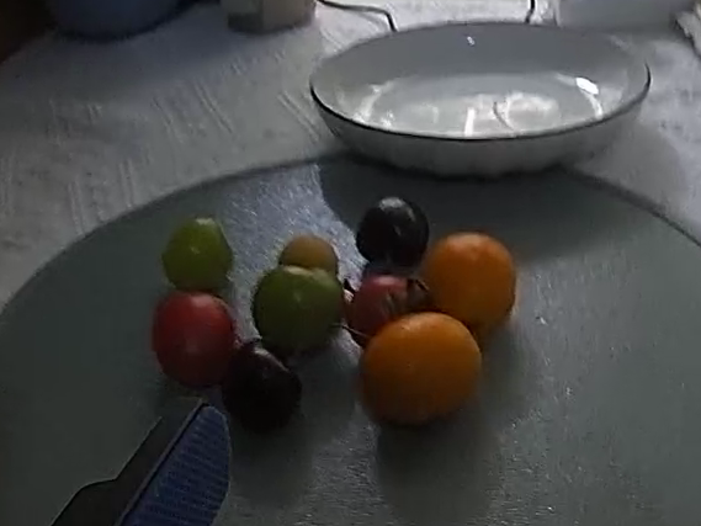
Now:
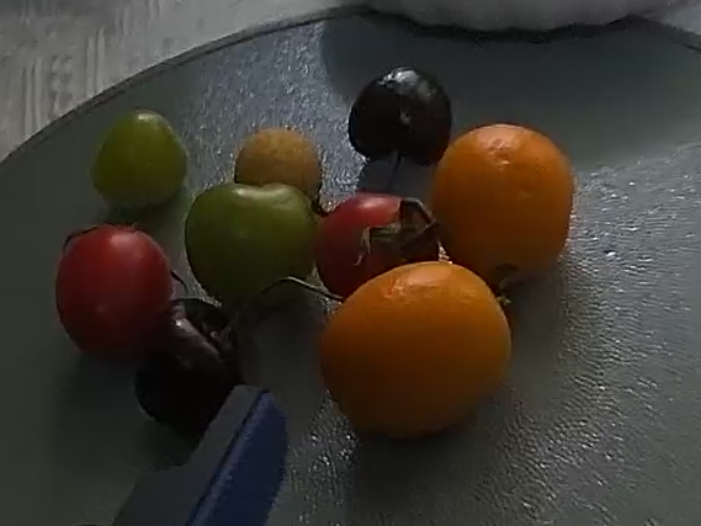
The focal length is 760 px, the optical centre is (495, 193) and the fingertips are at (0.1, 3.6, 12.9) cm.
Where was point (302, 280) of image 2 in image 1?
[338, 328]
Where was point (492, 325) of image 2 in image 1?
[471, 353]
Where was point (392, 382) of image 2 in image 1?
[410, 385]
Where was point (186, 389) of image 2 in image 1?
[263, 397]
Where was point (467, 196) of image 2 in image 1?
[449, 277]
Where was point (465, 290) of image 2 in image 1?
[454, 329]
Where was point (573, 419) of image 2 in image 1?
[520, 418]
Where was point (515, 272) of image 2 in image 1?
[481, 326]
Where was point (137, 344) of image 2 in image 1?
[218, 371]
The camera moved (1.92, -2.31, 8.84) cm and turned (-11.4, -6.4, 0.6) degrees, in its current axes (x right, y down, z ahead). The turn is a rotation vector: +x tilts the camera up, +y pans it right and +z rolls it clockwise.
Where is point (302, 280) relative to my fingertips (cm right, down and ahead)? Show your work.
Match in image 1: (338, 328)
Lens distortion: small
With the camera's turn undone = (338, 328) rotated by (11.4, 6.4, -0.6) degrees = (427, 175)
Disparity in x = 427 − 302 = 125 px
Pixels from centre = 427 − 495 = -68 px
Depth = (focal length × move right − pixels from centre × move ahead) ÷ disparity = (760 × 1.92 − (-68) × 8.84) ÷ 125 = (1459.2 − (-601.12)) ÷ 125 = 2060.32 ÷ 125 = 16.5 cm
Right of the camera = (x − centre x) × depth ÷ focal length = (302 − 495) × 16.5 ÷ 760 = -4.2 cm
Down from the camera = (y − centre y) × depth ÷ focal length = (280 − 193) × 16.5 ÷ 760 = 1.9 cm
From the fingertips = (right, down, depth) − fingertips = (-4.2, 1.9, 16.5) − (0.1, 3.6, 12.9) = (-4.3, -1.7, 3.6) cm
Between the fingers? no
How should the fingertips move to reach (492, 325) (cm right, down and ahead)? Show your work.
Match in image 1: (471, 353)
Lens distortion: small
With the camera's turn undone = (471, 353) rotated by (11.4, 6.4, -0.6) degrees = (557, 199)
Disparity in y = 199 − 325 = -126 px
Pixels from centre = 199 − 193 = 6 px
Depth = (focal length × move down − pixels from centre × move ahead) ÷ disparity = (760 × (-2.31) − 6 × 8.84) ÷ (-126) = (-1755.6 − 53.04) ÷ (-126) = -1808.64 ÷ (-126) = 14.4 cm
Right of the camera = (x − centre x) × depth ÷ focal length = (492 − 495) × 14.4 ÷ 760 = -0.1 cm
Down from the camera = (y − centre y) × depth ÷ focal length = (325 − 193) × 14.4 ÷ 760 = 2.5 cm
From the fingertips = (right, down, depth) − fingertips = (-0.1, 2.5, 14.4) − (0.1, 3.6, 12.9) = (-0.2, -1.1, 1.5) cm
Between the fingers? no
